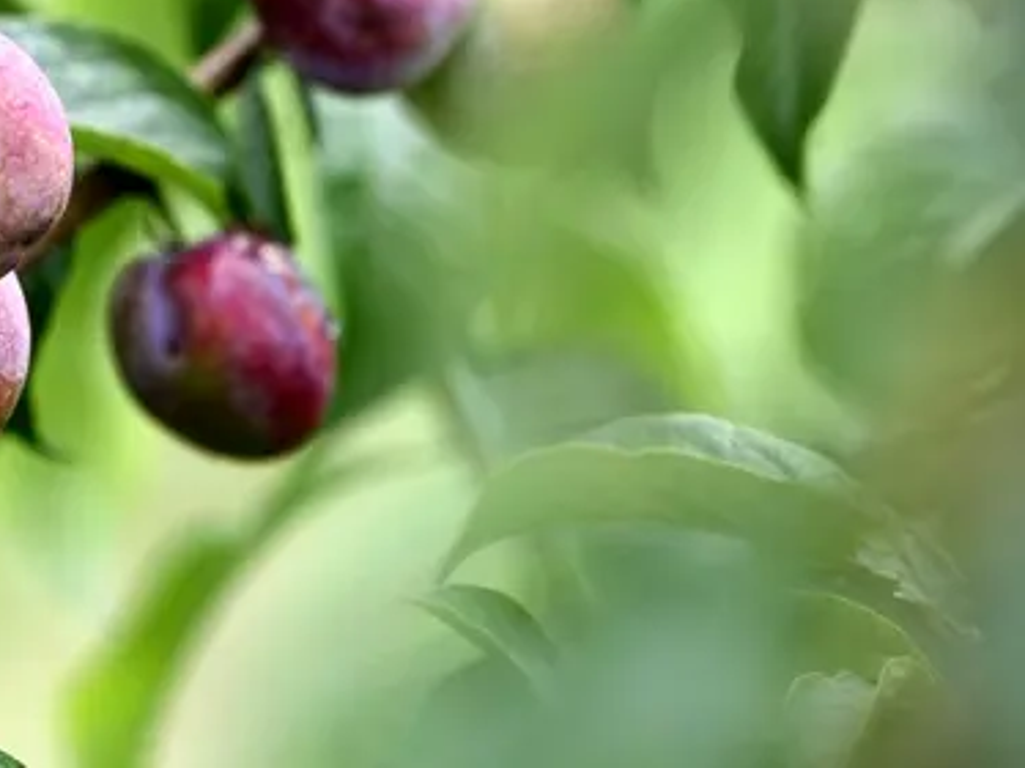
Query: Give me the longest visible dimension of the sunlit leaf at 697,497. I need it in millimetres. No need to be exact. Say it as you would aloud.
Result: Seventy-four millimetres
